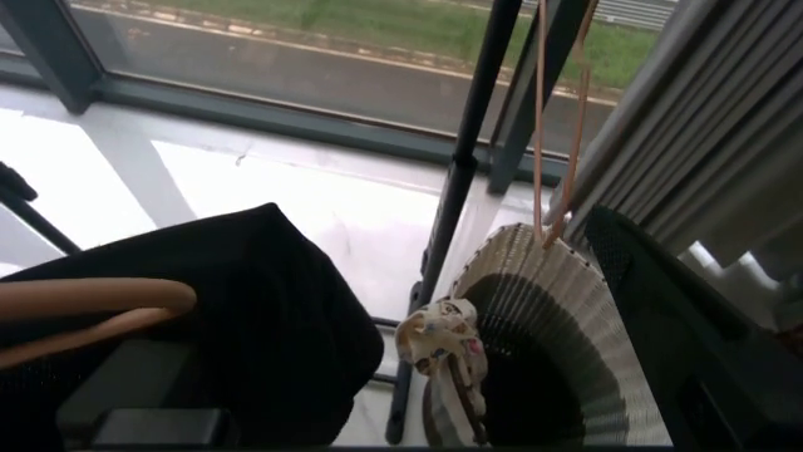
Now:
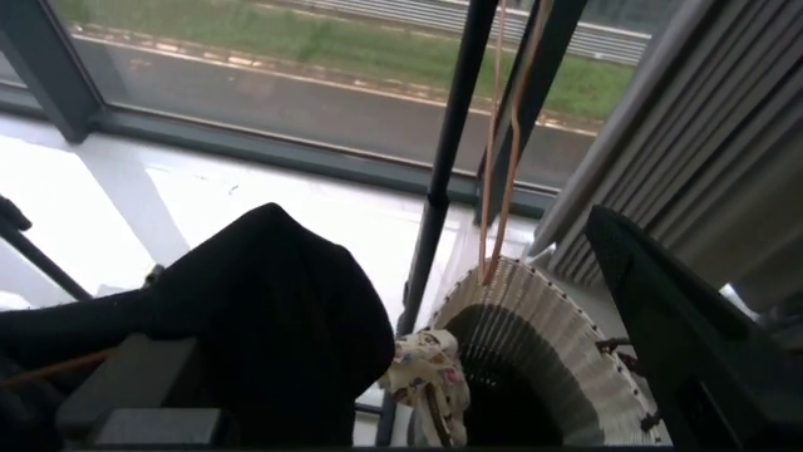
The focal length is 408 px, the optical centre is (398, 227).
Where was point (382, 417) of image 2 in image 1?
[396, 387]
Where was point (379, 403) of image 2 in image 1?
[394, 373]
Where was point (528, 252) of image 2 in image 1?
[543, 221]
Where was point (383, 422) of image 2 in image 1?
[398, 392]
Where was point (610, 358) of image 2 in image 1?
hidden
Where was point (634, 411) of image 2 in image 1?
hidden
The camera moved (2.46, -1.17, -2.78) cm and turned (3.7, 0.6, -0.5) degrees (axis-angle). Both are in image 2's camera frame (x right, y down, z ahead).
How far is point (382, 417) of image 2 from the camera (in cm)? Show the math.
In image 1: (396, 387)
Lens distortion: small
Without the rotation = (396, 387) rotated by (-3.7, -0.6, 0.5) degrees = (390, 418)
Shift in x = 390 - 382 = 8 px, too small to triangulate
Estimated depth ~ 102.3 cm
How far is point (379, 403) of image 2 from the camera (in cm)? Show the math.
In image 1: (394, 373)
Lens distortion: small
Without the rotation = (394, 373) rotated by (-3.7, -0.6, 0.5) degrees = (388, 403)
Shift in x = 388 - 379 = 9 px, too small to triangulate
Estimated depth ~ 106.0 cm
